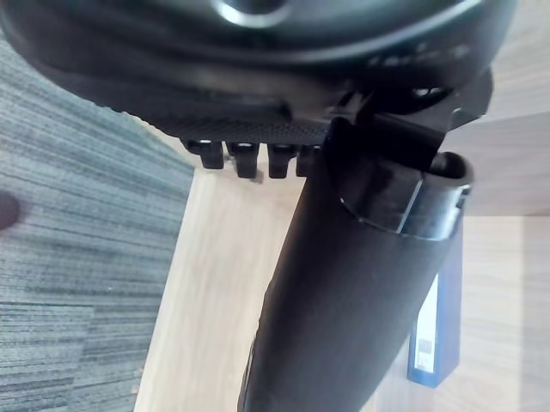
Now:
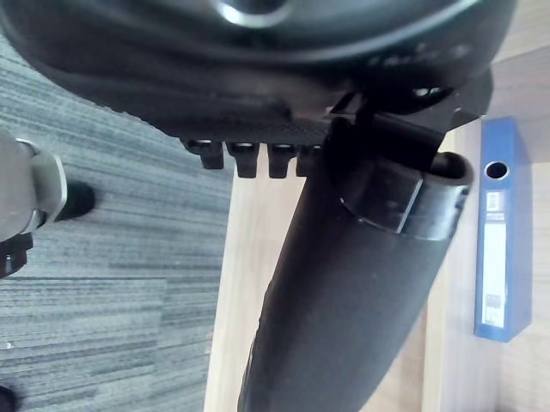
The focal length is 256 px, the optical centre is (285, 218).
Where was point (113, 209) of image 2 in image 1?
[41, 224]
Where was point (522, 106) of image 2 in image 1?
hidden
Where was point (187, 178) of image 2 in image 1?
[135, 197]
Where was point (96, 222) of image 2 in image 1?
[18, 238]
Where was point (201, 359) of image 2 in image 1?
[125, 399]
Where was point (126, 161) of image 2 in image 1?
[65, 173]
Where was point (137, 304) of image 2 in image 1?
[55, 335]
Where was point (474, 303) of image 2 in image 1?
[408, 347]
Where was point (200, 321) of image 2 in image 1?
[129, 356]
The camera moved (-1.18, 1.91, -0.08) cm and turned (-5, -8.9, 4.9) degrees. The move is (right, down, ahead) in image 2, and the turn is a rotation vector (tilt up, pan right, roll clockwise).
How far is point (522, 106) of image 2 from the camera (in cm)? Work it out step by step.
Match in image 1: hidden, so can't triangulate
Estimated depth ≈ 32.8 cm
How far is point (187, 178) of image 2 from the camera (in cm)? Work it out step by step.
Match in image 1: (135, 197)
Lens distortion: small
Without the rotation = (135, 197) rotated by (5, 8.9, -4.9) degrees = (181, 187)
Parallax in y = 187 - 178 = 9 px, too small to triangulate
Estimated depth ≈ 56.1 cm
